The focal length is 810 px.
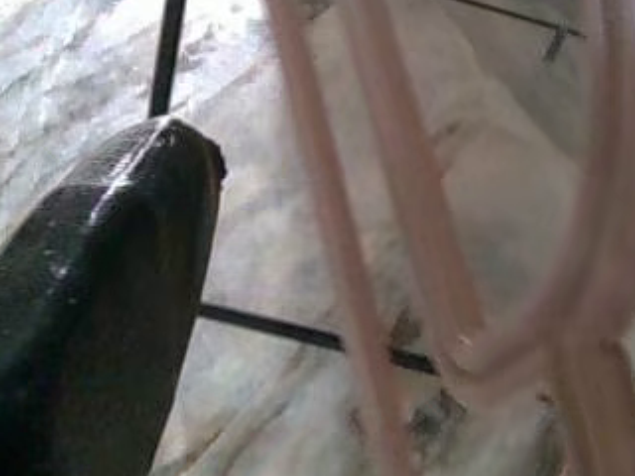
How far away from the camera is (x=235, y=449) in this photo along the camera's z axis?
2.691 ft

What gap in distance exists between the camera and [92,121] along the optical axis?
1.00 meters

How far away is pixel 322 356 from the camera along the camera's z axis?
884 millimetres

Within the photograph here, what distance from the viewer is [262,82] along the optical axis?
3.525 feet

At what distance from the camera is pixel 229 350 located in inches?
34.27

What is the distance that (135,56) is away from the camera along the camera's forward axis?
3.487 ft

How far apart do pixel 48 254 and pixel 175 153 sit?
0.02 metres

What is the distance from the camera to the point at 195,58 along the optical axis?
1.08 m

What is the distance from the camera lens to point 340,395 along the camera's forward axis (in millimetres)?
865

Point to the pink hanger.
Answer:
[568, 68]

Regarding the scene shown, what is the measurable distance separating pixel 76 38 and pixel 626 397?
3.348ft

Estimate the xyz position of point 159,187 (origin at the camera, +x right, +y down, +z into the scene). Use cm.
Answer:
(-1.6, -0.5, 8.3)

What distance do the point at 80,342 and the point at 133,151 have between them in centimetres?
2.5

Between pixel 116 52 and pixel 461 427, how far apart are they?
63.6 cm

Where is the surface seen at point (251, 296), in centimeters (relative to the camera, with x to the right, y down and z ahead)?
(-7.0, 6.2, 90.9)
